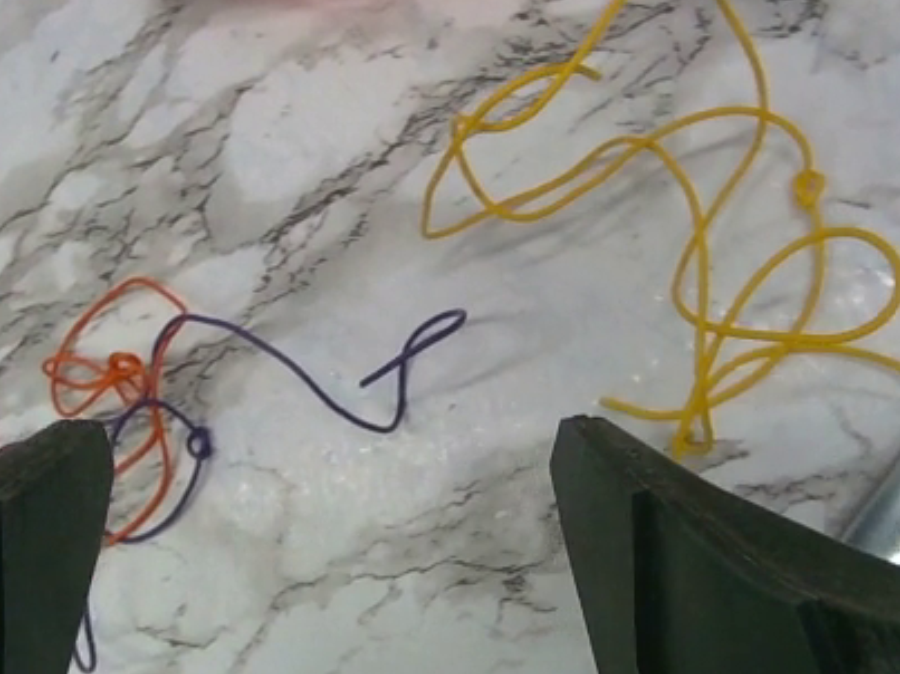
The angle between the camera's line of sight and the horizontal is 71°.
